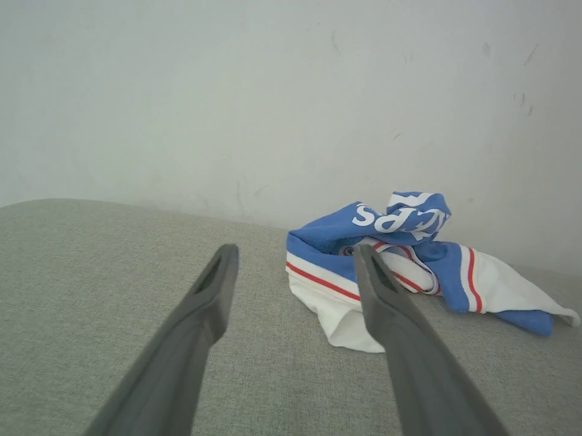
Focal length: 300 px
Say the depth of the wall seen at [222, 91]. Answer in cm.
44.4 centimetres
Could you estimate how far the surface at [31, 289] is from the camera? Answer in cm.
24.7 centimetres
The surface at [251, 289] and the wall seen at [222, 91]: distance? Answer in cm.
31.0 centimetres
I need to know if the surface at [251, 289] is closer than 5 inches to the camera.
nope
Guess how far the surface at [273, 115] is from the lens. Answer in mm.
454 millimetres
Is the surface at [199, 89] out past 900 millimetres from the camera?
nope
